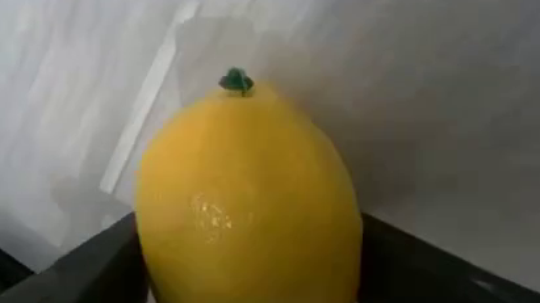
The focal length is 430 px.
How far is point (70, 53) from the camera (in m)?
0.125
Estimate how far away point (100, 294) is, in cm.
6.8
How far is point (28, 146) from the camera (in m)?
0.144
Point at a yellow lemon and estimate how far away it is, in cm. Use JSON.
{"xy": [247, 202], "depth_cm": 7.9}
